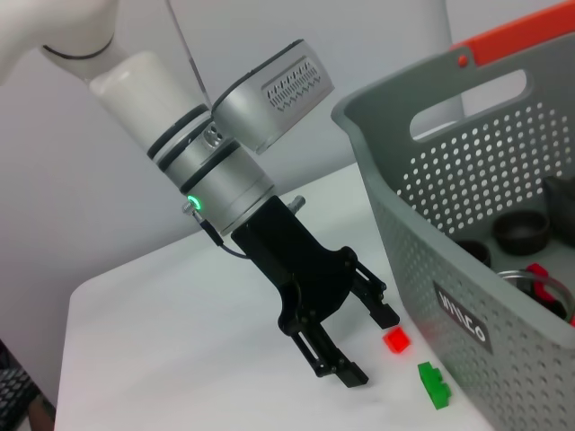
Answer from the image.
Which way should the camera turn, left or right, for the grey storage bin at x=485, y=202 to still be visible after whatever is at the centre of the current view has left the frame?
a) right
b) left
a
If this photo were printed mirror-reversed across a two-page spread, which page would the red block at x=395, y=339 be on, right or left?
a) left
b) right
a
